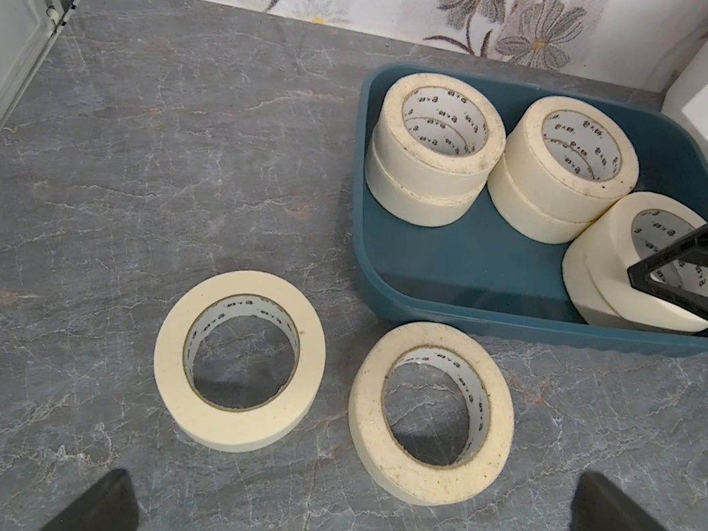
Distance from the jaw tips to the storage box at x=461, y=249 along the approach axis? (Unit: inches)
12.4 in
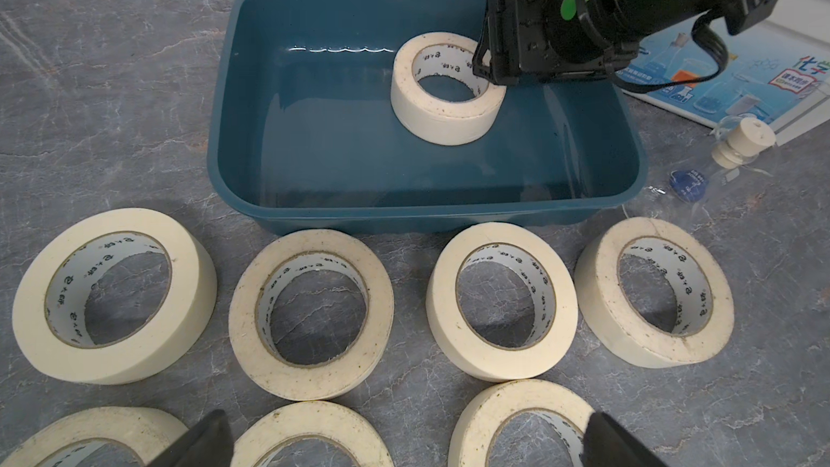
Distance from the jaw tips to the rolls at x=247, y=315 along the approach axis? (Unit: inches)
5.4 in
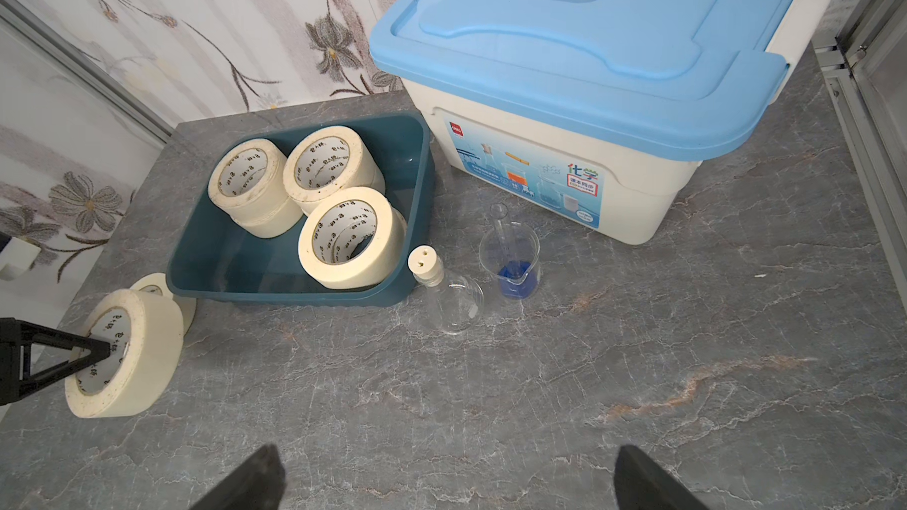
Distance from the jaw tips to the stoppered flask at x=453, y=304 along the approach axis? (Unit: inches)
10.8 in
